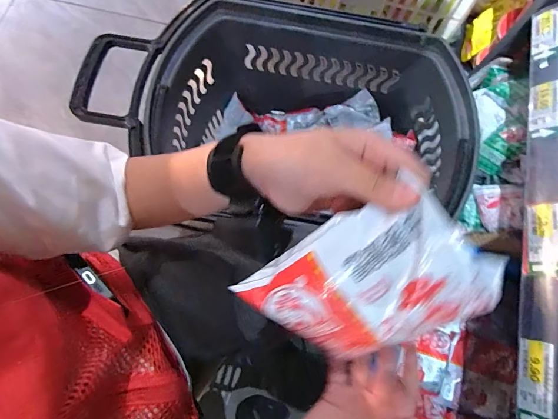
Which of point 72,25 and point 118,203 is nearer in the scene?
point 118,203

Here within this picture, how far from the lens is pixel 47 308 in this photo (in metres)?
0.241

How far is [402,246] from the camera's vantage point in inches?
7.45

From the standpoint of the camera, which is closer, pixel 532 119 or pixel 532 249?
pixel 532 249

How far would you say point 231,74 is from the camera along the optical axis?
2.190 feet

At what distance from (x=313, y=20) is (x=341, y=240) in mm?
491

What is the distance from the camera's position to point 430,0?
0.761 m

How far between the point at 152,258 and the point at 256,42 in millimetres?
421

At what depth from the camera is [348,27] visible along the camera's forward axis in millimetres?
557

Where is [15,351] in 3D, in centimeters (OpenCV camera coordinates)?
(-15.4, 8.3, 19.8)

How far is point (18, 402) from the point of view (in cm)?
18.6

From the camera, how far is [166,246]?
0.440 metres

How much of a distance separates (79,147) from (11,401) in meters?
0.201

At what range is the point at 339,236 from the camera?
0.196 metres

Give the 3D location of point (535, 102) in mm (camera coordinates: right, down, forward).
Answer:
(377, -158, 496)

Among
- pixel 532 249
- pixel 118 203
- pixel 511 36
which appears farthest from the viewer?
pixel 511 36

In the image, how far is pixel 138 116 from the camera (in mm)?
496

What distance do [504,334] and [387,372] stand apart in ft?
1.488

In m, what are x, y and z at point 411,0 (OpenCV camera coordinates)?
(0.304, -0.478, 0.775)

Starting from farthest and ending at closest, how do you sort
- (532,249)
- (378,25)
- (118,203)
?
(378,25) > (532,249) > (118,203)

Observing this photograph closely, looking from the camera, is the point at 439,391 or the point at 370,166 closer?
the point at 370,166

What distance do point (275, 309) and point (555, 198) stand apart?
44.7cm

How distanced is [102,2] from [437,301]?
1213 mm
